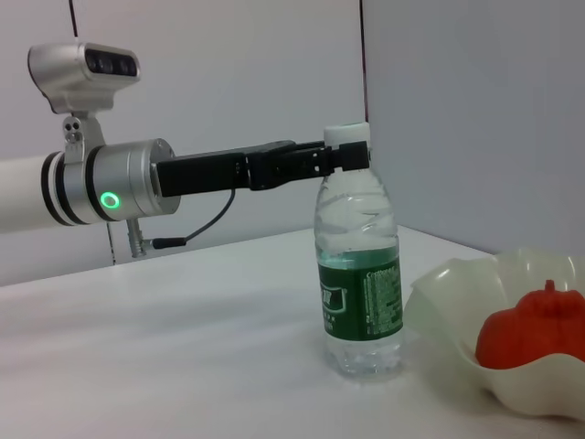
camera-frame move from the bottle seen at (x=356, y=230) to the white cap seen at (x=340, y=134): 12 mm left, 63 mm up and 9 mm back
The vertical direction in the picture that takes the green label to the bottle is up.
